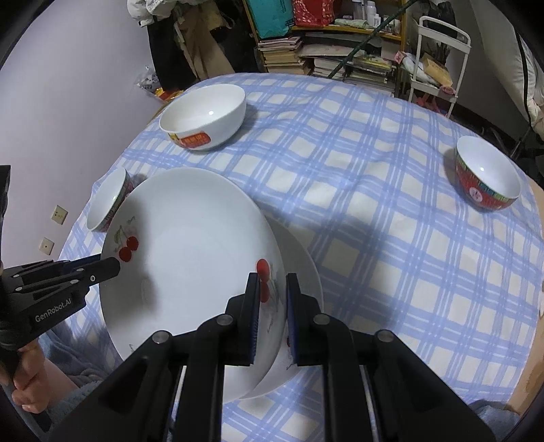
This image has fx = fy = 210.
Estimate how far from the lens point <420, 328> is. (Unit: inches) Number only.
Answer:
5.6
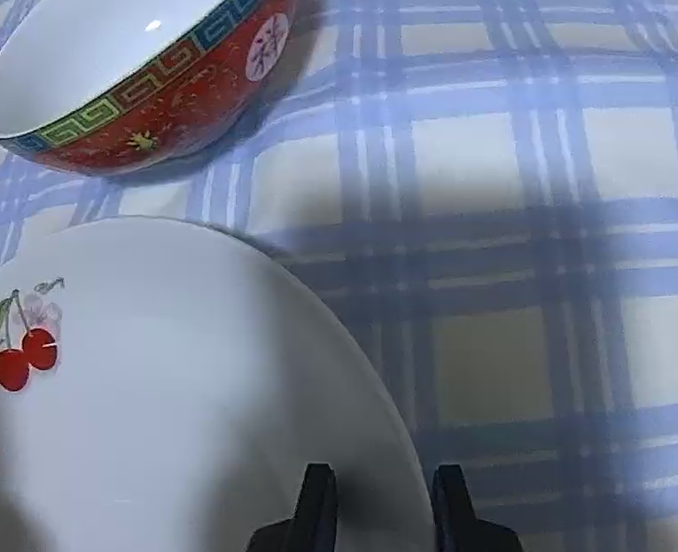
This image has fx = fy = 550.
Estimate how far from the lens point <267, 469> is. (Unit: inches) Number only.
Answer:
5.1
